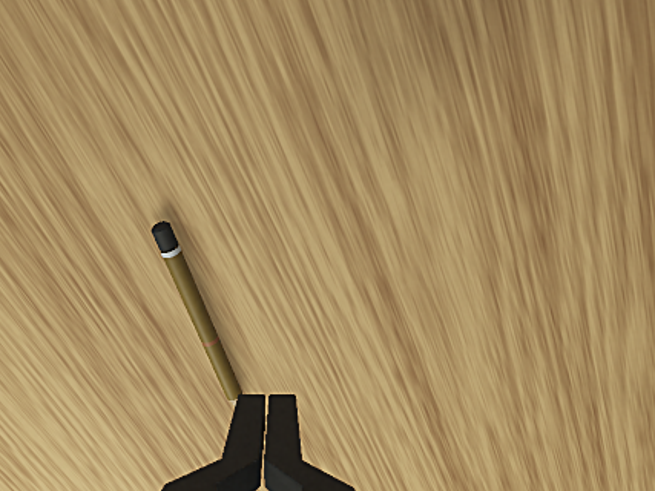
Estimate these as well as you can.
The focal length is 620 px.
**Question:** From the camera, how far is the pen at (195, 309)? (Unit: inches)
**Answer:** Around 9.4 inches.

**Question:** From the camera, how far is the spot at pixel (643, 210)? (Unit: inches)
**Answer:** Around 8.8 inches.

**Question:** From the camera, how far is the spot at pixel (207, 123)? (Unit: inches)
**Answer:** Around 8.2 inches.

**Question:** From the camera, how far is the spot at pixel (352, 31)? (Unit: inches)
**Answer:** Around 7.7 inches.

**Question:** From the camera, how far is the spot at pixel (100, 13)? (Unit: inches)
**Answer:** Around 7.6 inches.

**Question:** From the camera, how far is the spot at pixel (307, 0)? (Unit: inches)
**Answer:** Around 7.5 inches.

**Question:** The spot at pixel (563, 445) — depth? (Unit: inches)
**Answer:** Around 11.0 inches.

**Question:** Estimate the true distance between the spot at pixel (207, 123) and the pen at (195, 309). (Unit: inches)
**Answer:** Around 2.9 inches.

